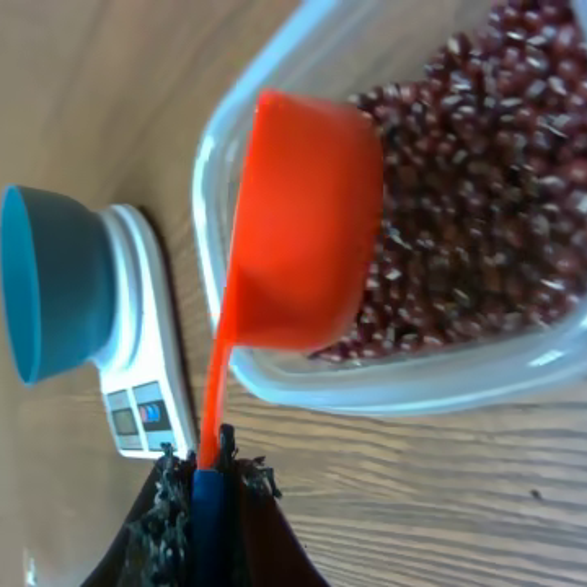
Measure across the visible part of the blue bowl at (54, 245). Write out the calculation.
Actual size ≈ 13.8 cm
Opposite edges: (50, 193), (64, 370)
Apparent size = √((64 − 50)² + (370 − 193)²) = 178 px
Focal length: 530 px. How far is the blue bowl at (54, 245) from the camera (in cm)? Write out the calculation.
Depth = focal length × actual size / apparent size = 530 × 13.8 / 178 = 41.1 cm
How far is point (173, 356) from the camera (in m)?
0.40
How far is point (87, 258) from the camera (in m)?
0.40
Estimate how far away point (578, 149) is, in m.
0.13
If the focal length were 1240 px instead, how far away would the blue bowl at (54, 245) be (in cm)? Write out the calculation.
Depth = focal length × actual size / apparent size = 1240 × 13.8 / 178 = 96.1 cm
